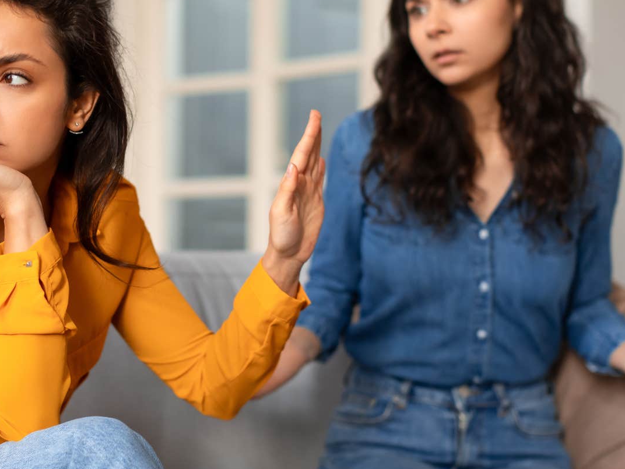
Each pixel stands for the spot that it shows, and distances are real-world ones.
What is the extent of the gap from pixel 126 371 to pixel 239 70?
7.81 ft

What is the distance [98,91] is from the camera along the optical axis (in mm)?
1283

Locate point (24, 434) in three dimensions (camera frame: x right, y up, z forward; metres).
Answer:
(-0.32, -0.22, 1.08)

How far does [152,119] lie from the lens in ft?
13.1

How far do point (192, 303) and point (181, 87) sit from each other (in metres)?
2.24

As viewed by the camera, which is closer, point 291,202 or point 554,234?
point 291,202

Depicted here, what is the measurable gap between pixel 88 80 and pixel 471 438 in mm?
845

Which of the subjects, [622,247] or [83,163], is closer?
[83,163]

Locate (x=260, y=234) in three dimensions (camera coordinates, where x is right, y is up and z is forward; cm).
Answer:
(-19, 0, 366)

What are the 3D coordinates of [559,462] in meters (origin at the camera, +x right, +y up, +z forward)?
(0.41, -0.38, 1.70)

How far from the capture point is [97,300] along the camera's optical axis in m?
1.33

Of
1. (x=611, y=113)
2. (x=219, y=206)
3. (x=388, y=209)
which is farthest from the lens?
(x=219, y=206)

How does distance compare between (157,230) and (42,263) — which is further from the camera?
(157,230)

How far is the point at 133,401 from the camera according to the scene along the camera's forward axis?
5.55 ft

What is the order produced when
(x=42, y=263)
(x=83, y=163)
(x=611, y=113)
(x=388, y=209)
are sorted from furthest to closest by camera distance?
(x=611, y=113)
(x=388, y=209)
(x=83, y=163)
(x=42, y=263)

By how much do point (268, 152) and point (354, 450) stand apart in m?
2.19

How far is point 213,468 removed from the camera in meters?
1.77

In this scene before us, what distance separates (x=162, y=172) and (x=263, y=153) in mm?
525

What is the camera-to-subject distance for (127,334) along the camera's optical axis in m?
1.39

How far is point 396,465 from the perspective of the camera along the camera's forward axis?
60.9 inches

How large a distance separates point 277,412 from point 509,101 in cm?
70

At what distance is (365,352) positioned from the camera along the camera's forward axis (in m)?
1.70

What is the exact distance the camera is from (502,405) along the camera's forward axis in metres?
1.66
